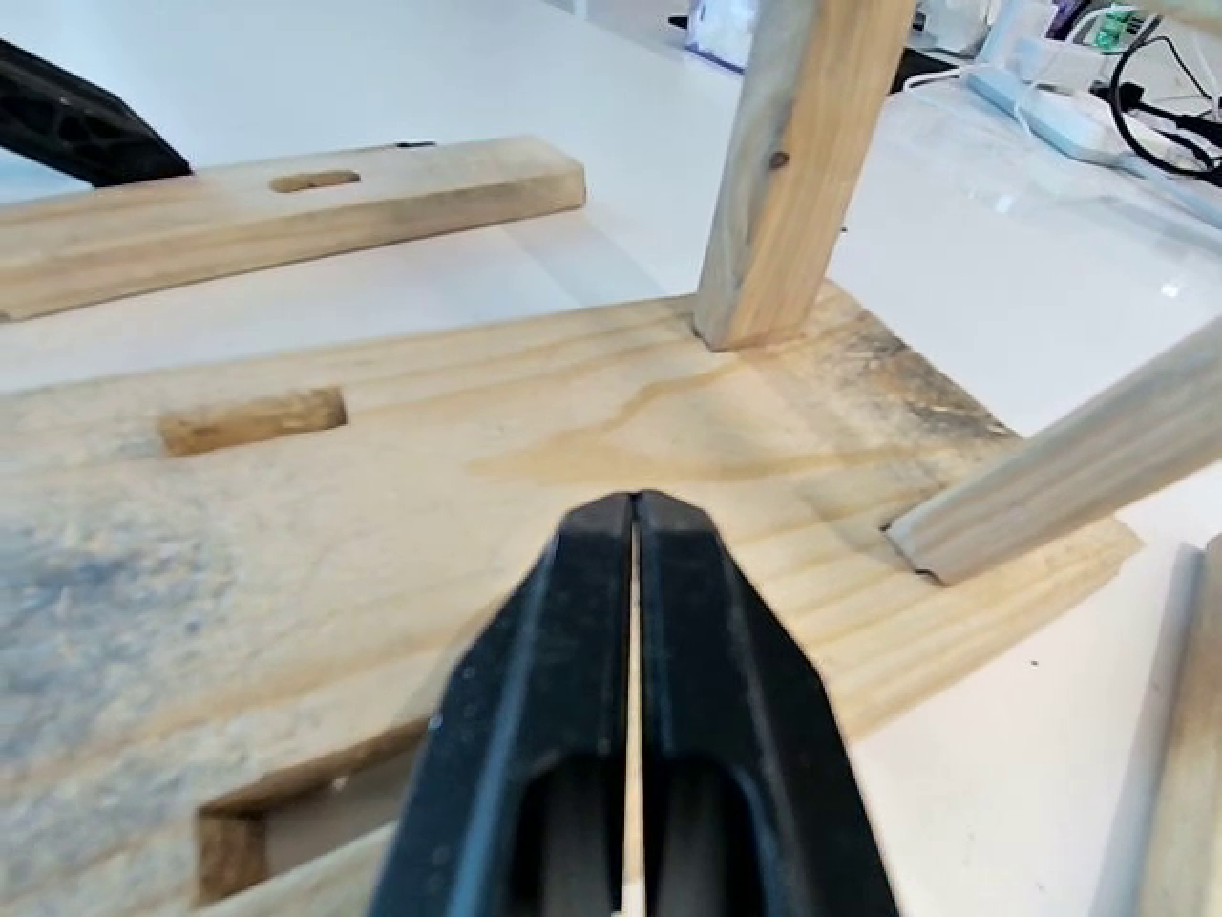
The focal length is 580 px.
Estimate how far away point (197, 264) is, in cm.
19.3
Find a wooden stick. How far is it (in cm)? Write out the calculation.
Pixel: (1152, 428)
Opposite edges: (1054, 427), (1108, 513)
Size in pixels = √((1108 − 1054)² + (513 − 427)²) = 102 px
Real size ≈ 1.7 cm
Depth = focal length × real size / size in pixels = 580 × 1.7 / 102 = 9.7 cm
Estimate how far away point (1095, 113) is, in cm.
50.0
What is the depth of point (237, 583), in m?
0.108
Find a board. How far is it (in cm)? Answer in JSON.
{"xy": [96, 247], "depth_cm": 17.7}
